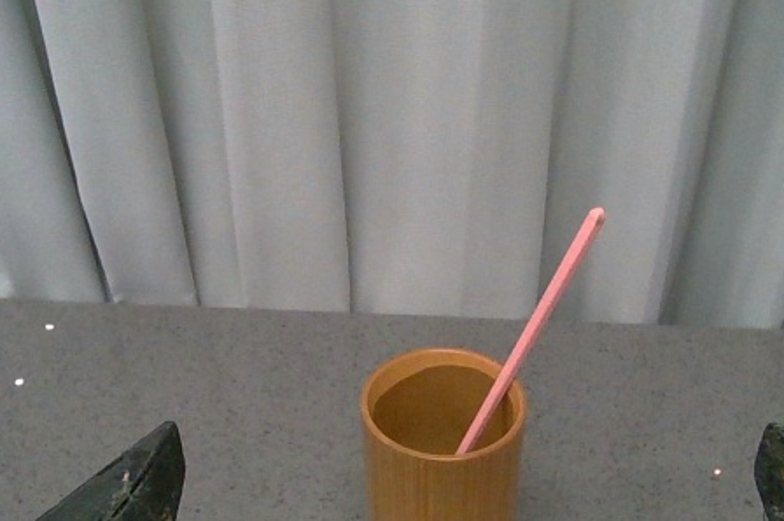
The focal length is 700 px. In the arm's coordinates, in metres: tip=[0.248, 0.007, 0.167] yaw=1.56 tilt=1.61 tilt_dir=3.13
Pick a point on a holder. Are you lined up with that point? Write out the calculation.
Holder: pixel (443, 506)
Going straight down, the gripper lands: below the image
Gap right in the image ~ 0.007 m
Gap up in the image ~ 0.161 m
Image right, in the arm's axes = (cos(yaw), sin(yaw)) = (cos(1.56), sin(1.56)) = (0.011, 1.000)
Image up, in the arm's axes = (-sin(yaw), cos(yaw)) = (-1.000, 0.011)
Move = gap right * image right + gap up * image up = 0.007 * (0.011, 1.000) + 0.161 * (-1.000, 0.011) = (-0.161, 0.009) m
Goal = tip + move = (0.248, 0.007) + (-0.161, 0.009) = (0.087, 0.016) m
Length of the move = sqrt((-0.161)**2 + 0.009**2) = 0.161 m
Lined up (within 0.02 m)? 0.161 >= 0.02, so no
